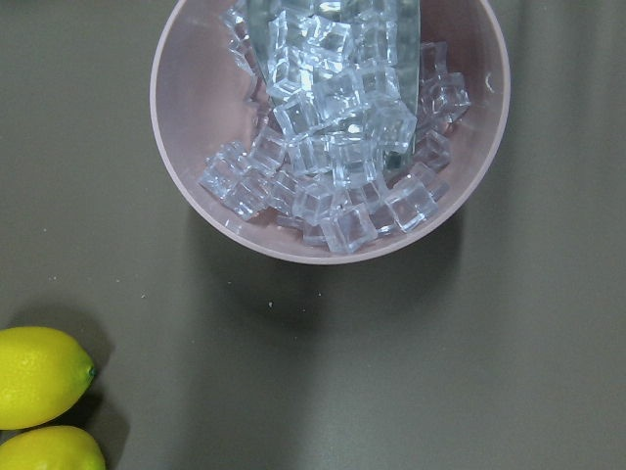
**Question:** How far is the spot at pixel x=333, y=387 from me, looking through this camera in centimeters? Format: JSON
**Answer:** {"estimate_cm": 33.5}

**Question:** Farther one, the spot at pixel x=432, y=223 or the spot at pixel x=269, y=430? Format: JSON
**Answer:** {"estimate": "spot at pixel x=269, y=430"}

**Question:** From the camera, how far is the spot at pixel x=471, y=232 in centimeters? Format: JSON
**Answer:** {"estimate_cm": 33.9}

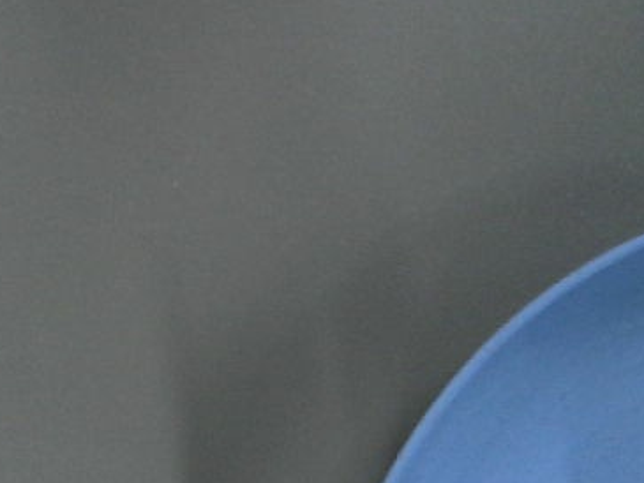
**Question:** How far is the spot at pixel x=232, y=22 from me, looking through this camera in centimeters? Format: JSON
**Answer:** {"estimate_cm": 19.2}

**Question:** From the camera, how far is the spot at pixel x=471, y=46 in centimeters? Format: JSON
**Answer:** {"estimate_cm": 20.3}

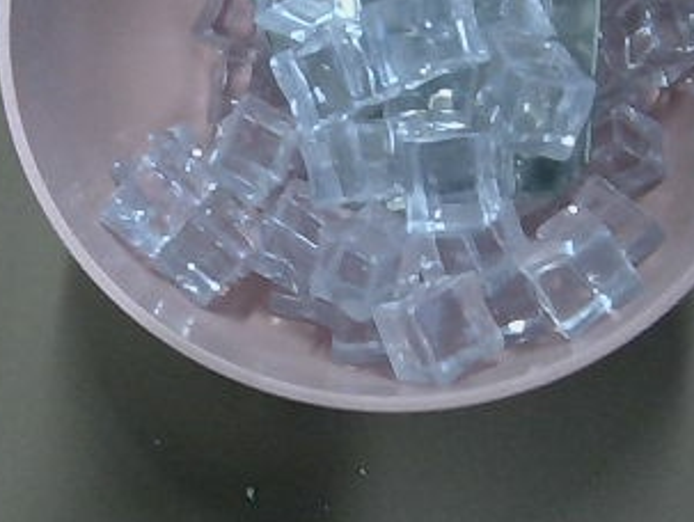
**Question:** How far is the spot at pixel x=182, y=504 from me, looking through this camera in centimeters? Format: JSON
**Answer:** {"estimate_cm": 35.4}

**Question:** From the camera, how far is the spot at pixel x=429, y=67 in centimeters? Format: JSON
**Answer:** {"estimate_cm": 27.8}

